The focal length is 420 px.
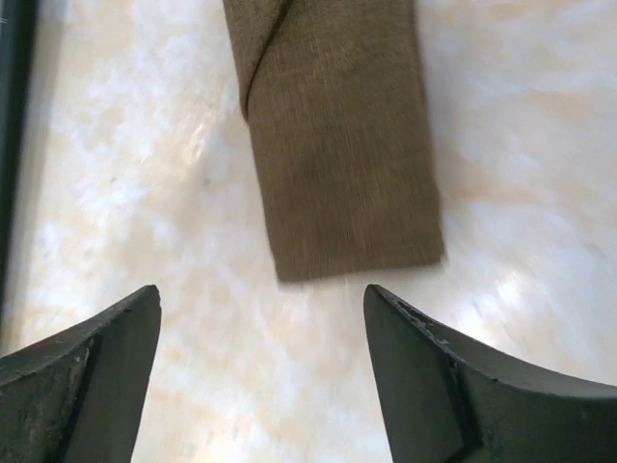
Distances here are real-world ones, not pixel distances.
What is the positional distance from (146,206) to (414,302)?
16.1 centimetres

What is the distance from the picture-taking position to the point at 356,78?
179 mm

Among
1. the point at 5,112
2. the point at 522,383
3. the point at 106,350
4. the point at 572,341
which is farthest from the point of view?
the point at 5,112

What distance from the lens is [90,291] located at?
26.5cm

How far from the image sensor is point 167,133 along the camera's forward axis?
22.9 cm

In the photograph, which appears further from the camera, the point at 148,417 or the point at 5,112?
the point at 148,417

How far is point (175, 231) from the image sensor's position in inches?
9.45

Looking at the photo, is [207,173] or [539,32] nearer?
[539,32]

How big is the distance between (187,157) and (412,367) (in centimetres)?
17.4

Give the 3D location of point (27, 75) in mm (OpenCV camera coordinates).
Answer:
(-173, -96, 241)

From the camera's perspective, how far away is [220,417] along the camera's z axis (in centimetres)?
25.8

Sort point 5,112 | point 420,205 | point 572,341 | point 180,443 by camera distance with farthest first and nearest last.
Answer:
point 180,443, point 5,112, point 572,341, point 420,205

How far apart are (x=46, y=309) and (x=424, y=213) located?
0.261 m

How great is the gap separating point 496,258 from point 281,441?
0.162m

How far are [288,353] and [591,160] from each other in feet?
0.564

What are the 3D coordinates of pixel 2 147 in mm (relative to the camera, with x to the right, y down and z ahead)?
(-188, -52, 239)

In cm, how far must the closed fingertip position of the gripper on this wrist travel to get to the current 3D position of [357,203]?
6.4

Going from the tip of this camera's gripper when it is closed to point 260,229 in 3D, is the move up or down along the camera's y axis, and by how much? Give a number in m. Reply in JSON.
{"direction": "up", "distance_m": 0.023}

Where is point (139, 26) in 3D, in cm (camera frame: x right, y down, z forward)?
(-9.3, -11.3, 22.2)

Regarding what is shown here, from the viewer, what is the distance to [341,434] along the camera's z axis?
0.239 metres

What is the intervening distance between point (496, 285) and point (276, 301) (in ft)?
0.364

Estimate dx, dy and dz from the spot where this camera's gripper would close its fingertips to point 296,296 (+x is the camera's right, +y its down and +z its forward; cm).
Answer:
(1.0, 1.4, 8.2)

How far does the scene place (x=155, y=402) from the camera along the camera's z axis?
0.269 metres

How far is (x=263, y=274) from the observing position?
0.761ft

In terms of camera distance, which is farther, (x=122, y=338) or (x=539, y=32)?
(x=539, y=32)

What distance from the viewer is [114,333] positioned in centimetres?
9.8

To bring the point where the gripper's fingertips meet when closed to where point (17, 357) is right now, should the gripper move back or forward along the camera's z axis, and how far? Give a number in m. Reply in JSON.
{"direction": "back", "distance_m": 0.071}
